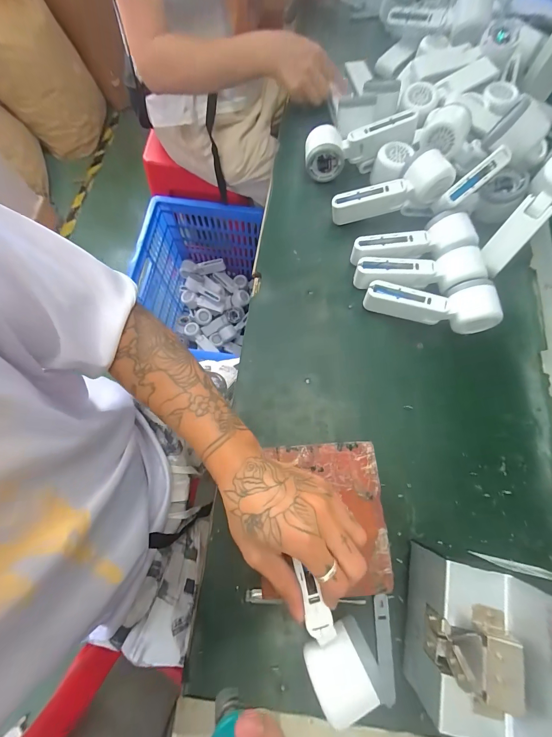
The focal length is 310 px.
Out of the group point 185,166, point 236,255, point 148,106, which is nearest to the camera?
point 148,106

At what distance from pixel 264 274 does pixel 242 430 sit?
9.72 inches

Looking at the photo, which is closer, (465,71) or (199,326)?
(465,71)

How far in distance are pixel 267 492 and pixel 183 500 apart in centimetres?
29.4

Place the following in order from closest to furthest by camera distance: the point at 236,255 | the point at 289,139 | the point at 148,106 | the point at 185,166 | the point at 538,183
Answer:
the point at 538,183
the point at 289,139
the point at 148,106
the point at 185,166
the point at 236,255

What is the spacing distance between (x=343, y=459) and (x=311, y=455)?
0.04 meters

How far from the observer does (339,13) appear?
659mm

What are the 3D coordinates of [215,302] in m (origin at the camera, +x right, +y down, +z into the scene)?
(-0.216, -0.232, 1.100)

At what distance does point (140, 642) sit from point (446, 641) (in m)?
0.43

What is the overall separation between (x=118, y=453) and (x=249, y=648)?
0.26 m

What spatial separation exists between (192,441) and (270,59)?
59.4 centimetres

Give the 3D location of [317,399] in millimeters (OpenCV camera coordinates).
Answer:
(55, 40, 405)

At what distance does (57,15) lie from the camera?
52.75 inches

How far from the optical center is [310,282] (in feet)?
1.48

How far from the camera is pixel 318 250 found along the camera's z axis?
0.47 meters

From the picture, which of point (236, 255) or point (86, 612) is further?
point (236, 255)

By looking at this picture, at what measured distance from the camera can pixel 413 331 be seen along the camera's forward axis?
1.414 feet

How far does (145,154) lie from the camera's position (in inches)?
33.93

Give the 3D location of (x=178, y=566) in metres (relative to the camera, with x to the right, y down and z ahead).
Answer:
(-0.155, 0.314, 0.491)

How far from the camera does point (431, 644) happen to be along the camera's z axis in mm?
272

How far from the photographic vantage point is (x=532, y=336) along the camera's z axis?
1.375 feet

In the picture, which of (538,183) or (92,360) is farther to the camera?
(538,183)

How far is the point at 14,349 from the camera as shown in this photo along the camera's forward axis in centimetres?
24.8
